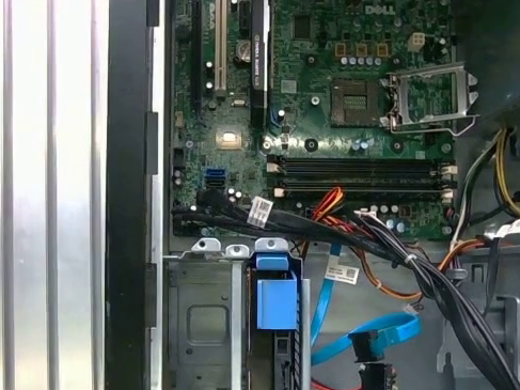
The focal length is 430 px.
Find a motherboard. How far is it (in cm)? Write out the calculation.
Location: (295, 103)
Edges: (173, 113), (439, 118)
Apparent span = √((439 - 173)² + (118 - 113)²) = 266 px
Actual span ≈ 22.4 cm
Depth = focal length · actual span / apparent span = 430 · 22.4 / 266 = 36.2 cm
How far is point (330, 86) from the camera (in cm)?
36.8
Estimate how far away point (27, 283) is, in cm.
37.9
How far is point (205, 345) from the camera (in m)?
0.38
